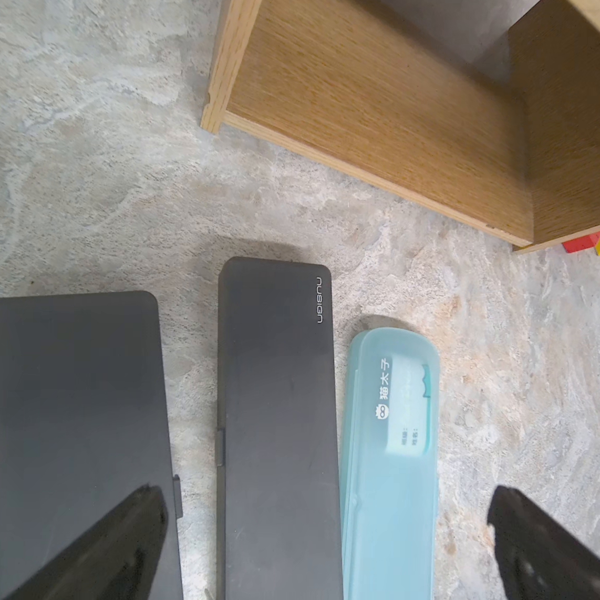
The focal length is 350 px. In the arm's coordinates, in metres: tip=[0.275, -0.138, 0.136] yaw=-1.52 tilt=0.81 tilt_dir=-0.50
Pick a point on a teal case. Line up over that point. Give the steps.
Teal case: pixel (393, 366)
Spot straight below the gripper: (233, 438)
Error right in the picture ≈ 0.111 m
Error up in the picture ≈ 0.034 m
Picture right, in the arm's axes = (cos(yaw), sin(yaw)) = (cos(-1.52), sin(-1.52)) = (0.051, -0.999)
Picture up, in the arm's axes = (-sin(yaw), cos(yaw)) = (0.999, 0.051)
Move = error right · picture right + error up · picture up = 0.111 · (0.051, -0.999) + 0.034 · (0.999, 0.051) = (0.040, -0.109) m
Target = tip + move = (0.275, -0.138) + (0.040, -0.109) = (0.315, -0.247) m
Length of the move = √(0.040² + (-0.109)²) = 0.116 m
Lined up before the move (within 0.02 m)? 0.116 ≥ 0.02, so no
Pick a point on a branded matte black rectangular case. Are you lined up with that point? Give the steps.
Branded matte black rectangular case: pixel (278, 461)
Spot straight below the gripper: (233, 438)
Error right in the picture ≈ 0.025 m
Error up in the picture ≈ -0.013 m
Picture right, in the arm's axes = (cos(yaw), sin(yaw)) = (cos(-1.52), sin(-1.52)) = (0.051, -0.999)
Picture up, in the arm's axes = (-sin(yaw), cos(yaw)) = (0.999, 0.051)
Move = error right · picture right + error up · picture up = 0.025 · (0.051, -0.999) + (-0.013) · (0.999, 0.051) = (-0.012, -0.026) m
Target = tip + move = (0.275, -0.138) + (-0.012, -0.026) = (0.263, -0.164) m
Length of the move = √((-0.012)² + (-0.026)²) = 0.029 m
Lined up (within 0.02 m)? 0.029 ≥ 0.02, so no
